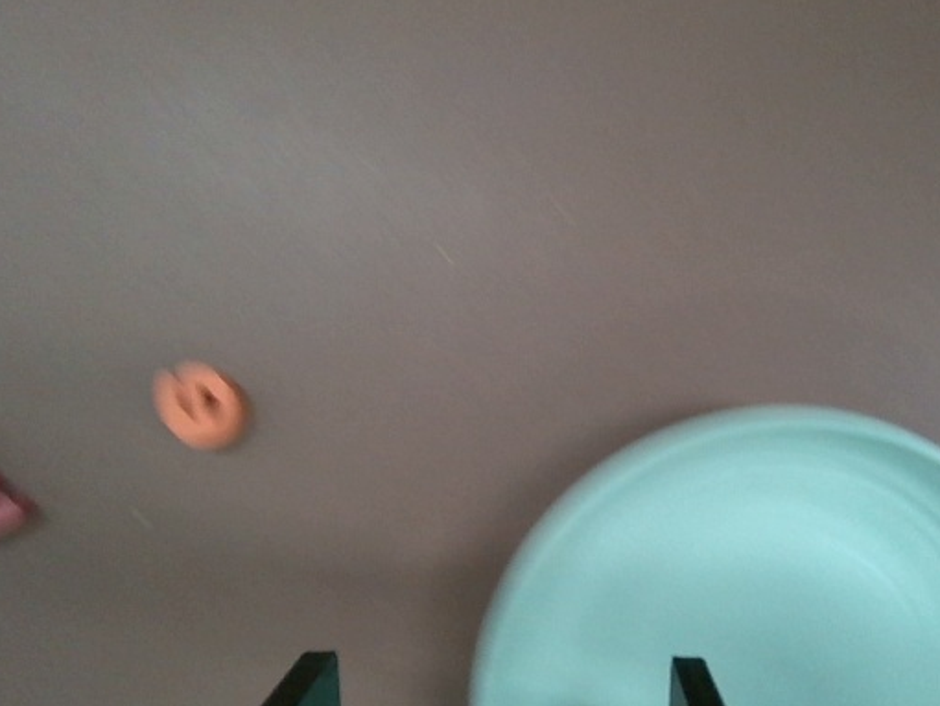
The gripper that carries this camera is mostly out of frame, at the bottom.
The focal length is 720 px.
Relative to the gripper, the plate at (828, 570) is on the right.
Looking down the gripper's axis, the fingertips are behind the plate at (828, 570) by 0.08 meters.
